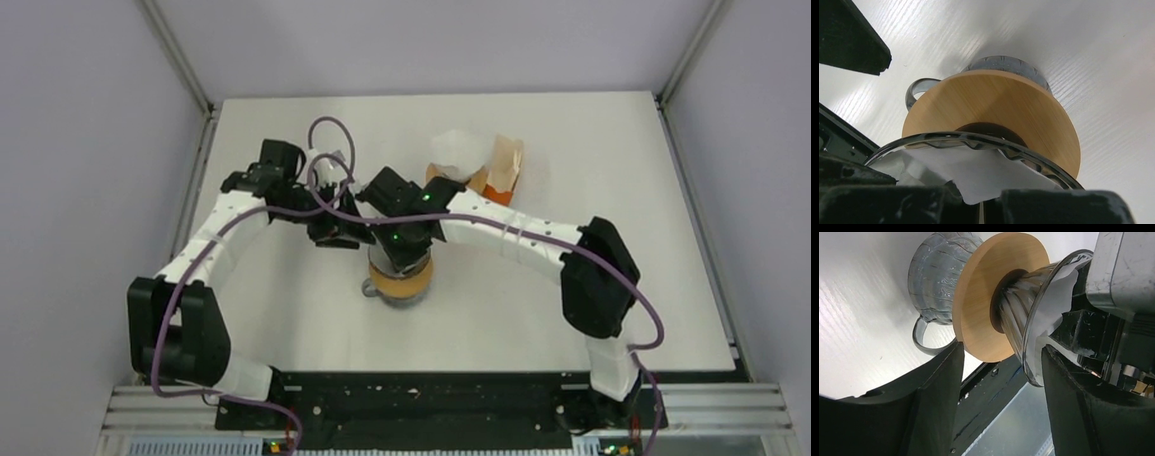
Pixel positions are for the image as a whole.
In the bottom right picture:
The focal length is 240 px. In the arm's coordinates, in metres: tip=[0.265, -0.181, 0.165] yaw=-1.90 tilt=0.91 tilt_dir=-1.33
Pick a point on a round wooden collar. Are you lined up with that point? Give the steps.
Round wooden collar: at (1000, 294)
Going straight down, the gripper lands at: (950, 323)
Gap right in the picture ≈ 0.044 m
Gap up in the picture ≈ 0.015 m
Picture right, in the arm's axes = (cos(yaw), sin(yaw)) = (cos(-1.90), sin(-1.90)) = (-0.323, -0.946)
Picture up, in the arm's axes = (-sin(yaw), cos(yaw)) = (0.946, -0.323)
Move = gap right * picture right + gap up * picture up = 0.044 * (-0.323, -0.946) + 0.015 * (0.946, -0.323) = (0.000, -0.046) m
New position = tip + move = (0.265, -0.181) + (0.000, -0.046) = (0.265, -0.227) m
Length of the move = sqrt(0.000^2 + (-0.046)^2) = 0.046 m
Lined up (within 0.02 m)? 0.046 >= 0.02, so no
